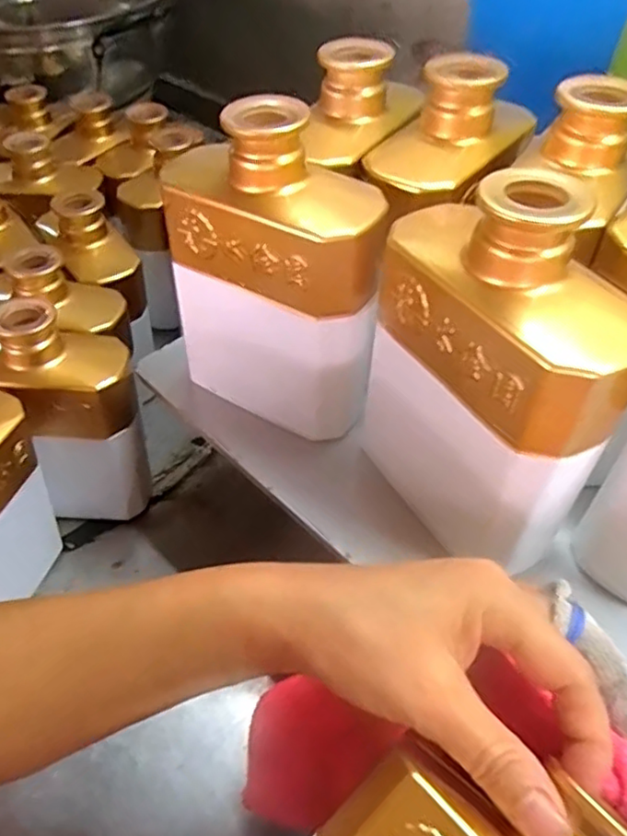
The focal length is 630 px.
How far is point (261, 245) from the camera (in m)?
0.299
